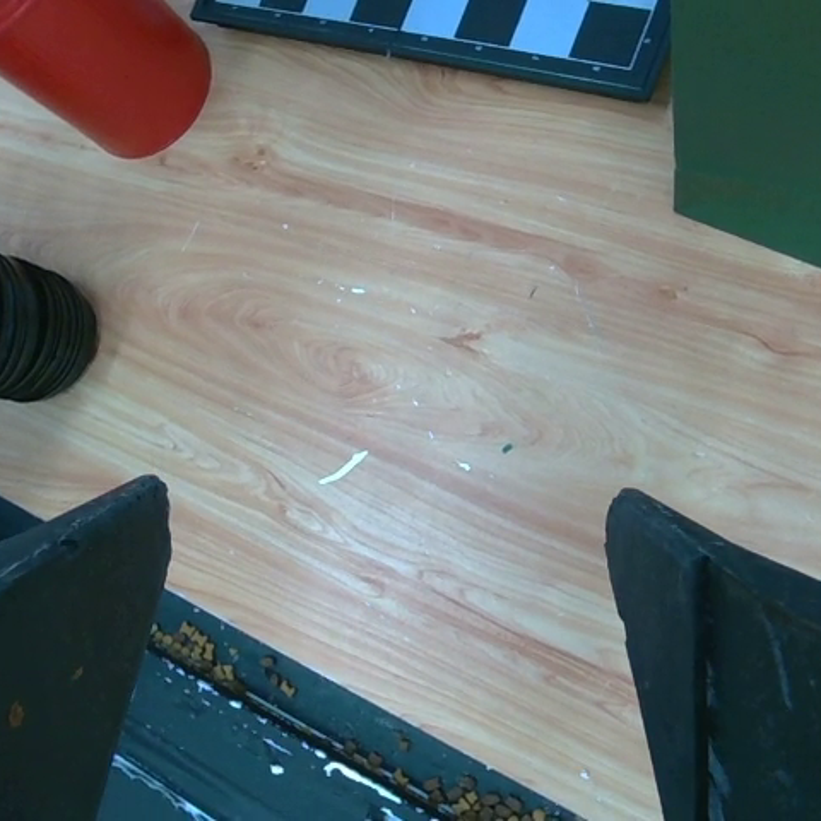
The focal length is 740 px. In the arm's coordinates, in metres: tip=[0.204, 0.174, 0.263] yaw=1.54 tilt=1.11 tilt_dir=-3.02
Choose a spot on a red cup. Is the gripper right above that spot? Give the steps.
Red cup: pixel (106, 59)
Going straight down, the gripper lands at: (553, 536)
Error right in the image ≈ -0.241 m
Error up in the image ≈ 0.283 m
Image right, in the arm's axes = (cos(yaw), sin(yaw)) = (cos(1.54), sin(1.54)) = (0.031, 1.000)
Image up, in the arm's axes = (-sin(yaw), cos(yaw)) = (-1.000, 0.031)
Move = error right × image right + error up × image up = -0.241 × (0.031, 1.000) + 0.283 × (-1.000, 0.031) = (-0.290, -0.232) m
Target = tip + move = (0.204, 0.174) + (-0.290, -0.232) = (-0.086, -0.058) m
Length of the move = √((-0.290)² + (-0.232)²) = 0.371 m
Lined up (within 0.02 m)? 0.371 ≥ 0.02, so no
